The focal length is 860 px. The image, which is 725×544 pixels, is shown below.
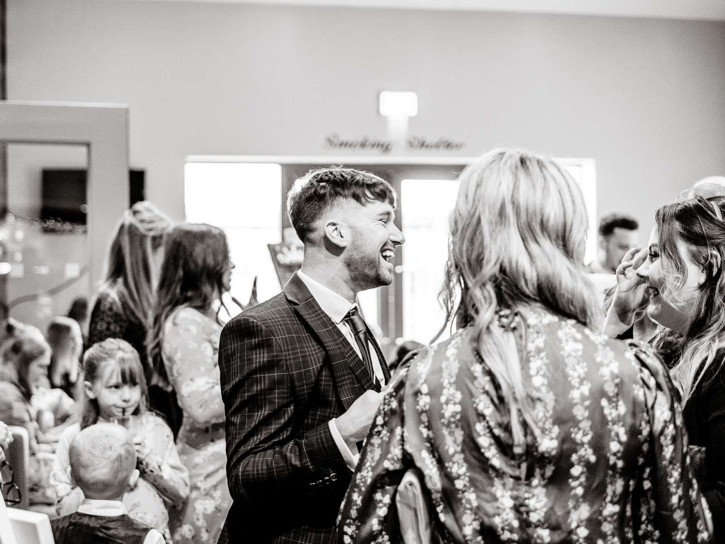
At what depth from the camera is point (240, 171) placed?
6880 millimetres

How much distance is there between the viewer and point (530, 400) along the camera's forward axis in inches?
44.7

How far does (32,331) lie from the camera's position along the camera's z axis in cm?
398

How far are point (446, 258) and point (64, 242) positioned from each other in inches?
181

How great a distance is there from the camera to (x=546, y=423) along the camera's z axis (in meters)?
1.13

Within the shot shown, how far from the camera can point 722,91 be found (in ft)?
25.2

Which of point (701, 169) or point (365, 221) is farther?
point (701, 169)

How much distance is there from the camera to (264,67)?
6.88 meters

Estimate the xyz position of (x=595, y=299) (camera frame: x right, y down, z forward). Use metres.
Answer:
(0.32, 0.04, 1.22)

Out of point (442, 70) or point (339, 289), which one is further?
point (442, 70)

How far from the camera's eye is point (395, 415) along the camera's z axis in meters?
1.21

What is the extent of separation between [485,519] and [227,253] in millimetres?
1660

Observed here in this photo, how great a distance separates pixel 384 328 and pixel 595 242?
2.37m

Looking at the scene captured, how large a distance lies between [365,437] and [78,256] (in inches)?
174

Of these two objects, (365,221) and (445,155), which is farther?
(445,155)

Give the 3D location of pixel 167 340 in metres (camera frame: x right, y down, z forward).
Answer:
(-0.56, 0.20, 2.47)

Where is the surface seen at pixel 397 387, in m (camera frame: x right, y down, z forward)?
(0.05, 0.16, 1.21)

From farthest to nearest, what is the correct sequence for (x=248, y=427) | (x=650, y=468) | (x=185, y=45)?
(x=185, y=45), (x=248, y=427), (x=650, y=468)

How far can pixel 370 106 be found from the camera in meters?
7.04

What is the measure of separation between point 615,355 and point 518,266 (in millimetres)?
172

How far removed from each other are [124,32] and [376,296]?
289cm

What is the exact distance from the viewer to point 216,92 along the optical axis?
268 inches

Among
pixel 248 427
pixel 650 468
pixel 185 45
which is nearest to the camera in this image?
pixel 650 468
